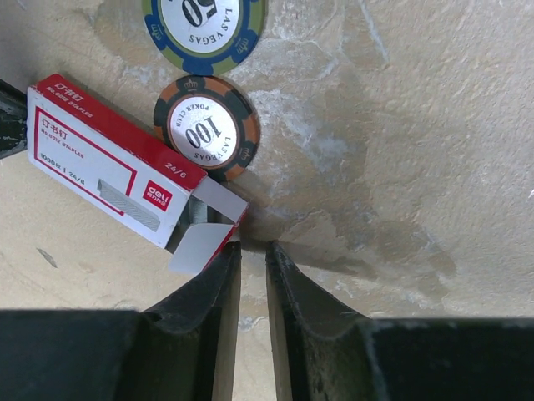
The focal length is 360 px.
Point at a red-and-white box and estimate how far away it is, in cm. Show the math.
Location: (98, 154)
Opposite edges: (28, 102), (222, 245)
Span in pixels = √((222 − 28)² + (245 − 102)²) = 241 px
True span ≈ 8.7 cm
Distance = focal length × true span / span in pixels = 360 × 8.7 / 241 = 13.0 cm
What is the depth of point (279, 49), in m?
0.112
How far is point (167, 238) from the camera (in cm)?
14.3
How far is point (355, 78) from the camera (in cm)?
10.9
